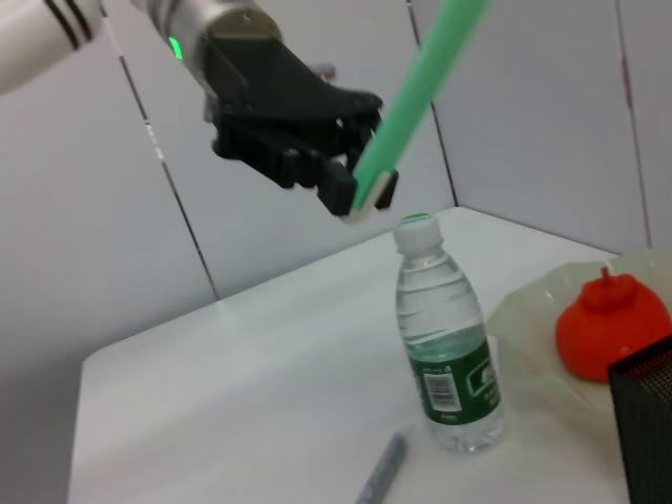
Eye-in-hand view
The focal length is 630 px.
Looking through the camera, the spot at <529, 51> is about 70.8 centimeters away.
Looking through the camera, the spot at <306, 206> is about 95.4 centimeters away.
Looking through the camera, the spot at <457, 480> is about 45.1 centimeters away.
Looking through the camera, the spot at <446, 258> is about 44.1 centimeters away.
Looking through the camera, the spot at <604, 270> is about 50.2 centimeters away.
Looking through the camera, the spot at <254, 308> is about 86.3 centimeters away.
